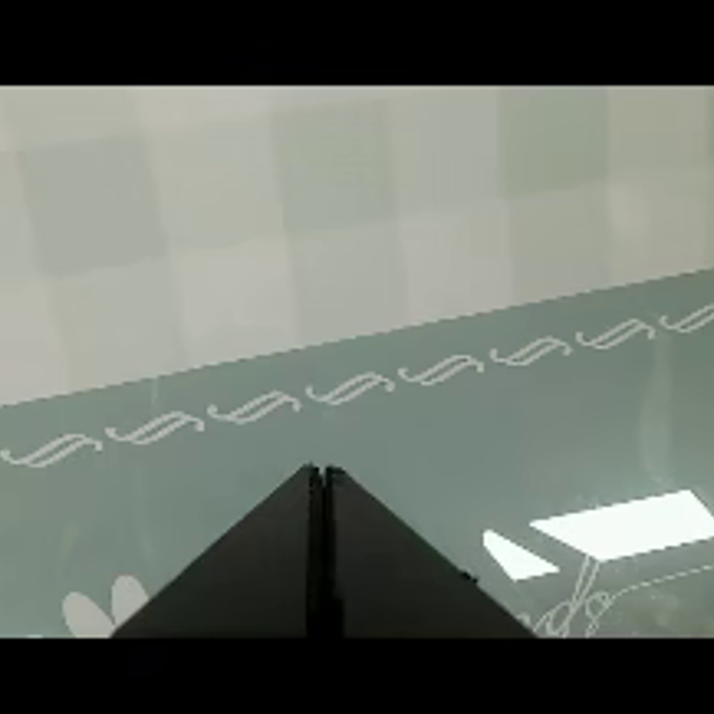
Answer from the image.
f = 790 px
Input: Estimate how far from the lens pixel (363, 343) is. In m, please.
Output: 0.285
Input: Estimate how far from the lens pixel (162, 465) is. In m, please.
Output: 0.278
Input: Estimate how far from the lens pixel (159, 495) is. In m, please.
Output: 0.281
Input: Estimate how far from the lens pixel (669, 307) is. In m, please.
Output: 0.312
